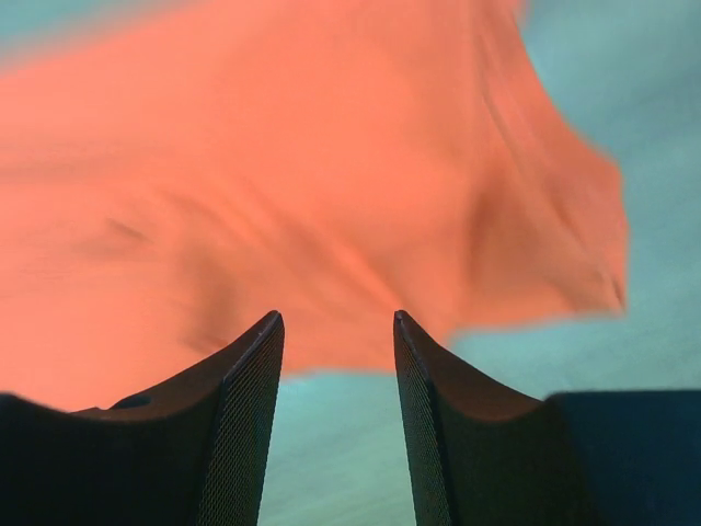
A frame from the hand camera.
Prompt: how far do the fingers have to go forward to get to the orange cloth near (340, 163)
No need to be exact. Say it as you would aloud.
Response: four inches

